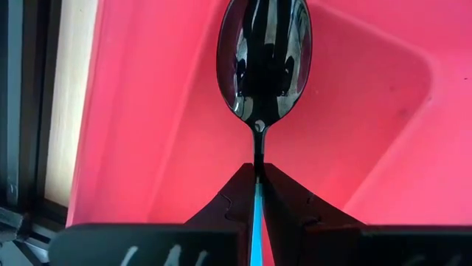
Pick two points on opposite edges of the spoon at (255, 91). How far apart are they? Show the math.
True size ≈ 3.2 cm
Edges: (220, 91), (302, 91)
Size in the image = 302 - 220 = 82 px
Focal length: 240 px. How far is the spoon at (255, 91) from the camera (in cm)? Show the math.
Distance from the camera = focal length * true size / size in the image = 240 * 3.2 / 82 = 9.4 cm
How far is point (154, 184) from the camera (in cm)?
14.9
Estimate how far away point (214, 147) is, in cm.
13.5
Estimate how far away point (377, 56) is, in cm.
10.7
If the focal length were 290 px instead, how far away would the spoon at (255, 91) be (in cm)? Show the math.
Distance from the camera = focal length * true size / size in the image = 290 * 3.2 / 82 = 11.3 cm
